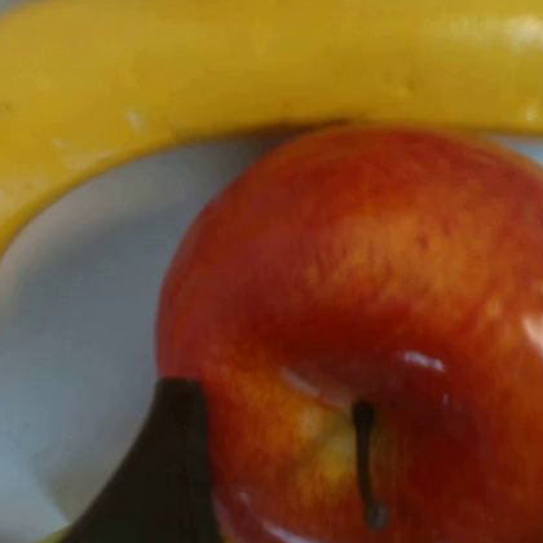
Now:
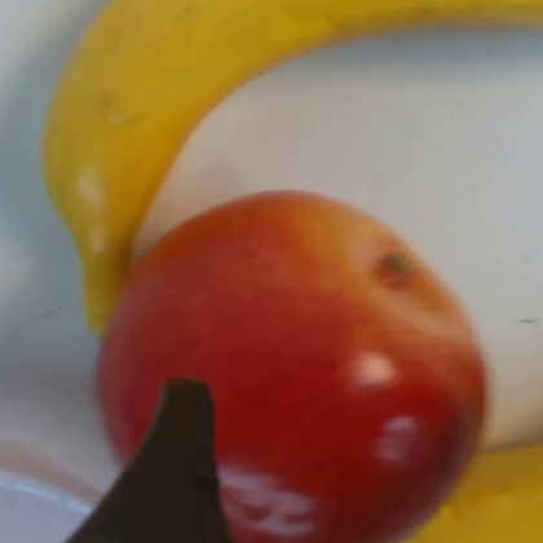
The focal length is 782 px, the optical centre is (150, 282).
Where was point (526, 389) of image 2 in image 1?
hidden
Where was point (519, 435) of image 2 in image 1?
hidden
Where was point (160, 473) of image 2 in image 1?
on the gripper
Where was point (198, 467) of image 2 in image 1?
on the gripper
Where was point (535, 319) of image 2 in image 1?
hidden
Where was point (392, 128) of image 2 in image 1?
hidden
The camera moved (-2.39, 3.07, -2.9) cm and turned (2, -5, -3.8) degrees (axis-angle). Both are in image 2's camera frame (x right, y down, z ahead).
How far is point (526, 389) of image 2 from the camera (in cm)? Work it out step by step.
Match in image 1: hidden, so can't triangulate
Depth by eye ≈ 20.7 cm
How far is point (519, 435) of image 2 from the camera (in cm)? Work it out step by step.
Match in image 1: hidden, so can't triangulate
Depth by eye ≈ 20.9 cm
